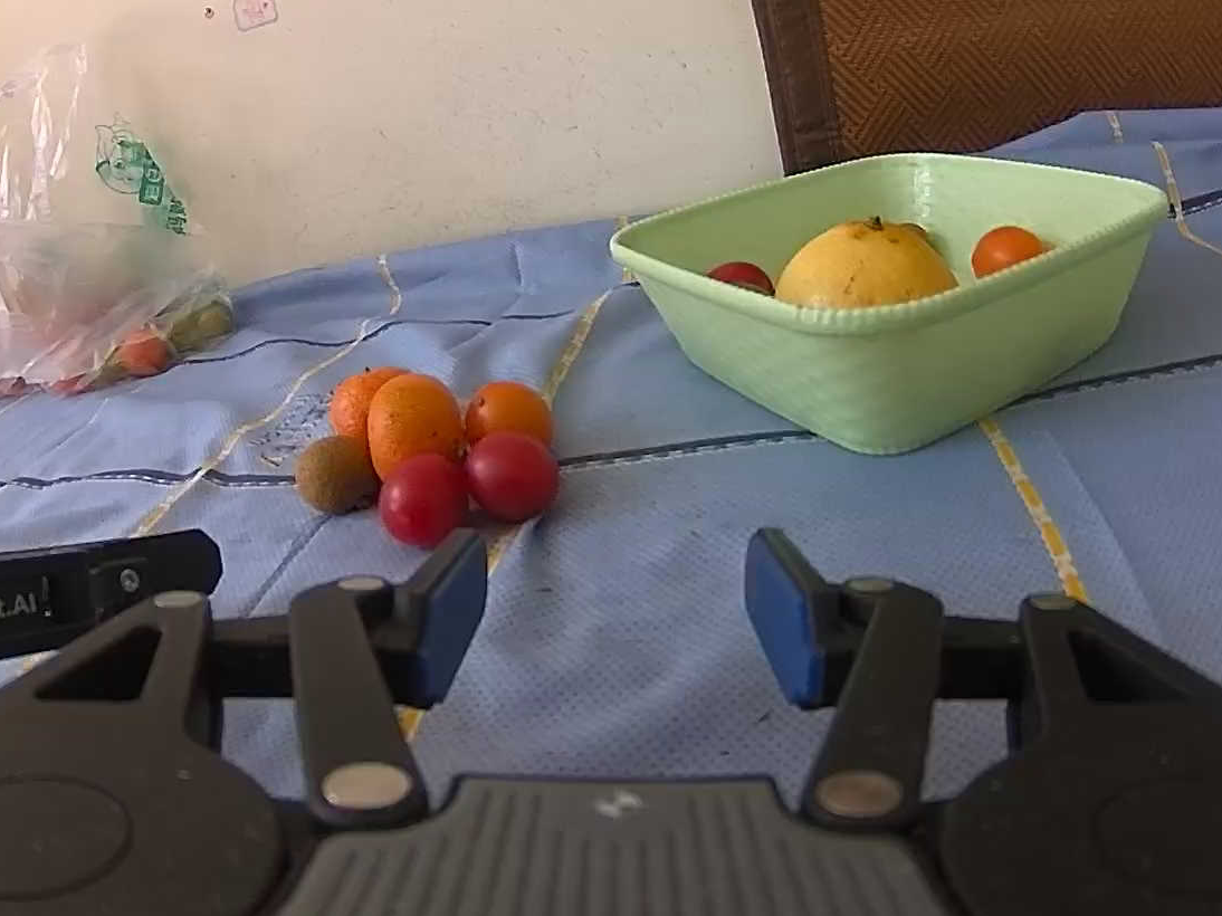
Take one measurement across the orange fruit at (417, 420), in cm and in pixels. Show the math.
True span ≈ 3.2 cm
Opposite edges: (367, 434), (458, 409)
Apparent span = sqrt((458 - 367)^2 + (434 - 409)^2) = 94 px
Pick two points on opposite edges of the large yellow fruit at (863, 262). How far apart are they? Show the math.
True span ≈ 5.0 cm
Opposite edges: (782, 273), (938, 253)
Apparent span = sqrt((938 - 782)^2 + (273 - 253)^2) = 157 px
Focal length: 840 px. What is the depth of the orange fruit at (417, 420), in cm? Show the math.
Distance from the camera = focal length * true span / apparent span = 840 * 3.2 / 94 = 28.6 cm
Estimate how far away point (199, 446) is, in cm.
35.7
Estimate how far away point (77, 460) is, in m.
0.375
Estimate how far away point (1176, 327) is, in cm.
26.6
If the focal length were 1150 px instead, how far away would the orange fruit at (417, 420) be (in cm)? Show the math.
Distance from the camera = focal length * true span / apparent span = 1150 * 3.2 / 94 = 39.1 cm
